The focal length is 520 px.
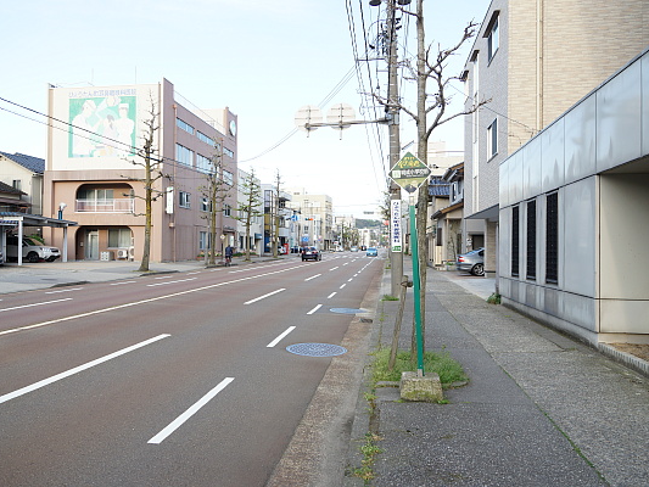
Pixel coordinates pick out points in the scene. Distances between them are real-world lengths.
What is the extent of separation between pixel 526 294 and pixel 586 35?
1087cm

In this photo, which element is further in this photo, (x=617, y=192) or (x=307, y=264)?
(x=307, y=264)

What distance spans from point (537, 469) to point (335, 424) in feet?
6.88

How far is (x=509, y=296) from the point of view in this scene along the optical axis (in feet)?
47.2

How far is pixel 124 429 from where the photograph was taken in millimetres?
4986

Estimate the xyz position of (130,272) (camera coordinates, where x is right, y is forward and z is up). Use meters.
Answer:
(-11.02, 29.26, -1.63)

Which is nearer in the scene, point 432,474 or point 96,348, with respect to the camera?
point 432,474

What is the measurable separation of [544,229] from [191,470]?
30.5 ft

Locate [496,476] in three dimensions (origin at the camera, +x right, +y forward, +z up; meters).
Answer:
(1.30, 3.95, -1.77)

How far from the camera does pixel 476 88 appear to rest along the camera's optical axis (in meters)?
24.9

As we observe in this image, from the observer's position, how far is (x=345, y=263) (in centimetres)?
5036

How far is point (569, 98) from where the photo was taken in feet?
59.7

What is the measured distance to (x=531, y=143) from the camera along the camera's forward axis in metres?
12.2

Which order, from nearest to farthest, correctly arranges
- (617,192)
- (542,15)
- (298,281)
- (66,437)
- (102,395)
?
1. (66,437)
2. (102,395)
3. (617,192)
4. (542,15)
5. (298,281)

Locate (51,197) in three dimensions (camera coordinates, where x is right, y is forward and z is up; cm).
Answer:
(-2229, 4189, 373)

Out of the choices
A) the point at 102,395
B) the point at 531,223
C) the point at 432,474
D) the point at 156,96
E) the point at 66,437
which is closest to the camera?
the point at 432,474

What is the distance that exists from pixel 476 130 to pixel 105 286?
18.1 meters

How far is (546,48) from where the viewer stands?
1822cm

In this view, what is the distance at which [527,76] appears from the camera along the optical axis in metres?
18.3

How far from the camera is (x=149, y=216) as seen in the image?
3203 cm

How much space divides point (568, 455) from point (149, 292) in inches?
624

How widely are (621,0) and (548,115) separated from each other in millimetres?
4318

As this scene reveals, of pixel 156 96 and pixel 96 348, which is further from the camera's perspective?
pixel 156 96
